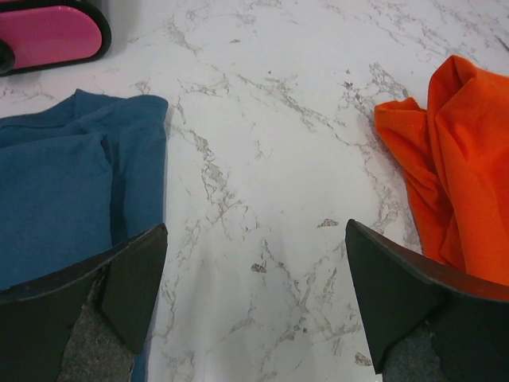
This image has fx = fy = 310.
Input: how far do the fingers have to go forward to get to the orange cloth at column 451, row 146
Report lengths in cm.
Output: 7.9 cm
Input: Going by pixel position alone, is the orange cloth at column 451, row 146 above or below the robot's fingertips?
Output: above
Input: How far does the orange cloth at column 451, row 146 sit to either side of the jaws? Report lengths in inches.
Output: right: 5.3 in
